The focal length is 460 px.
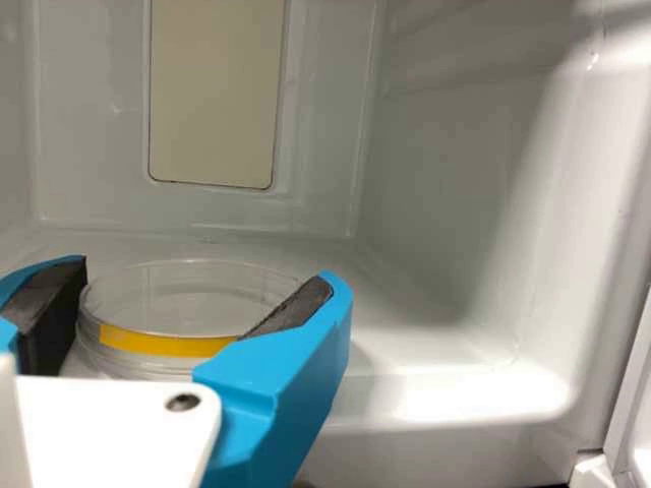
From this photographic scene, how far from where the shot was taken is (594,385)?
137 mm

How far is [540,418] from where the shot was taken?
136 millimetres

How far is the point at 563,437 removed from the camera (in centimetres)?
13.9

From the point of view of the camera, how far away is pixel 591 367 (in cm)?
13.7
